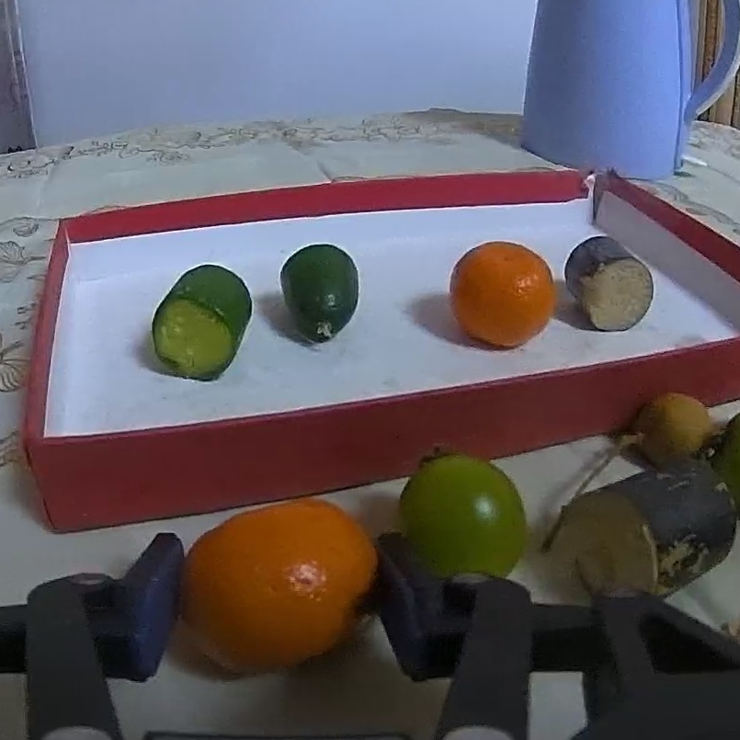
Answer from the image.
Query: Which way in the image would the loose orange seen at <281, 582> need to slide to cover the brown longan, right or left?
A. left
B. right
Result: B
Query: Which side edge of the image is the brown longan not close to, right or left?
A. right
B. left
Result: B
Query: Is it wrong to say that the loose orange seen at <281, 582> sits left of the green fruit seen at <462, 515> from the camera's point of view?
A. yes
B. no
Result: B
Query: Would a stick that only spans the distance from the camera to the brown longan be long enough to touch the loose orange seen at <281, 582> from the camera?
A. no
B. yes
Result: B
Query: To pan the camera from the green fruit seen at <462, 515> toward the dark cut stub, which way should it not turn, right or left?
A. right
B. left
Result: B
